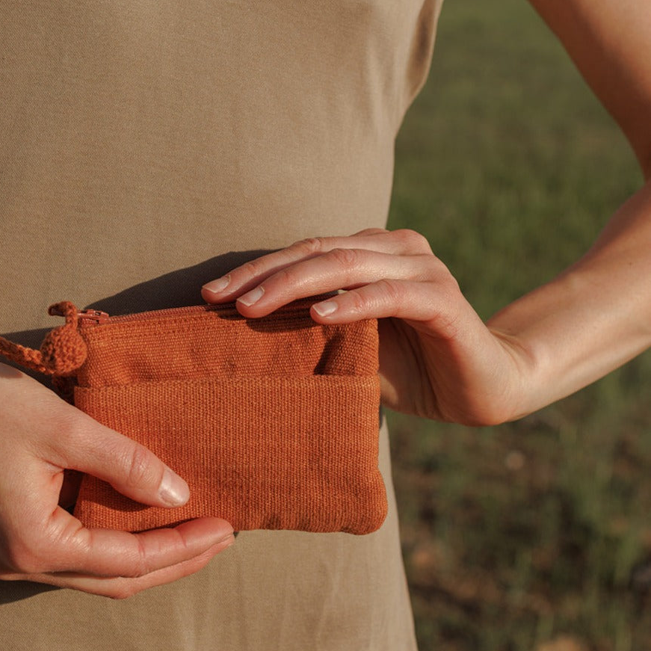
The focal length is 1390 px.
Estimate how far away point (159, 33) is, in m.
0.60
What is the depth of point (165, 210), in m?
0.61
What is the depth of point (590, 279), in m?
0.72
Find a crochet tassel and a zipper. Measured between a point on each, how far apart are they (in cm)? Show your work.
Crochet tassel: at (51, 347), depth ≈ 55.6 cm
Zipper: at (187, 311), depth ≈ 58.6 cm
Offset across the image ≈ 5.4 cm
Depth offset = 58.6 - 55.6 = 3.0 cm
Total distance = √(offset across the image² + depth offset²) = √(5.4² + 3.0²) = 6.2 cm
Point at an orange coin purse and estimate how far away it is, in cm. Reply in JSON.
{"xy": [226, 412], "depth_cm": 58.8}
